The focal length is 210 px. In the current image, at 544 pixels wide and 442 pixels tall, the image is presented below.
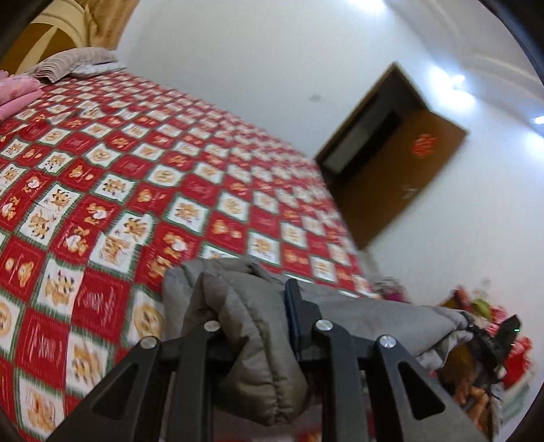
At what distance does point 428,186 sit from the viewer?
5.602 feet

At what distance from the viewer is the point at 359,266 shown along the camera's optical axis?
669 millimetres

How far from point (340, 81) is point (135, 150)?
6.675 feet

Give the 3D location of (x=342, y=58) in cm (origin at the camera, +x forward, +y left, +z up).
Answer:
(150.0, -70.1, 159.4)

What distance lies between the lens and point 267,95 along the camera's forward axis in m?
1.740

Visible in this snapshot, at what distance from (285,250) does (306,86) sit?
187.0 cm

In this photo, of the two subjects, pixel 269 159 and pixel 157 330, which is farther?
pixel 269 159

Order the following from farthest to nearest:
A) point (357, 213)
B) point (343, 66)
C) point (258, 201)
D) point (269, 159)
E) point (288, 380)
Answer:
point (357, 213) > point (343, 66) > point (269, 159) > point (258, 201) > point (288, 380)

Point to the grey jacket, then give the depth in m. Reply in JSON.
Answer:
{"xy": [258, 328], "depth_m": 0.078}

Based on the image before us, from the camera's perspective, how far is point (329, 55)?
4.885 feet

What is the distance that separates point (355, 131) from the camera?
10.849 ft

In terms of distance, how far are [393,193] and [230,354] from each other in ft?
8.058

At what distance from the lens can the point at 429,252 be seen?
5.041ft

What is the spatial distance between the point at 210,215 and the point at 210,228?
0.038 m

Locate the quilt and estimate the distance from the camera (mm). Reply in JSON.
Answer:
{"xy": [134, 191], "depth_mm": 338}

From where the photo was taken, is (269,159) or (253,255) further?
(269,159)

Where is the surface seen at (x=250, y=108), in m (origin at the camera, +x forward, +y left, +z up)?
(1.800, 0.197, 1.086)

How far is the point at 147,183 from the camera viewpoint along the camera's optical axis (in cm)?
37.1

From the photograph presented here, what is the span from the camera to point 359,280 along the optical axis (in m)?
0.595
